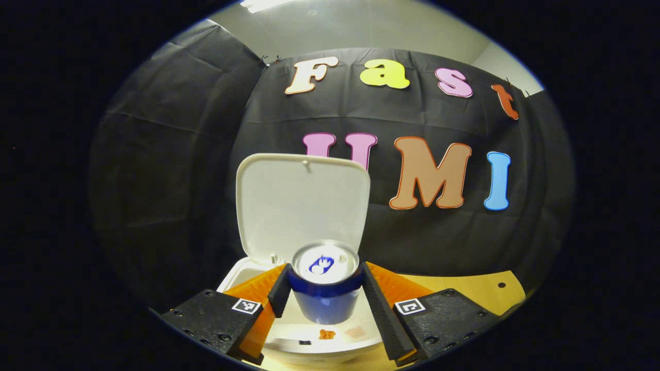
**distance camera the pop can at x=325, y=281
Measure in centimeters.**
10.3 cm.

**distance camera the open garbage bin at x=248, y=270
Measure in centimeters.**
19.4 cm.

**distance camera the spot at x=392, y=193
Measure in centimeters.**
54.0 cm.

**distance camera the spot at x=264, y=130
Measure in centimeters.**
67.9 cm.

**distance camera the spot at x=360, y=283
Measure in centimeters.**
11.6 cm.

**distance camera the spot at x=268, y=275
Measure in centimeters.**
11.0 cm.

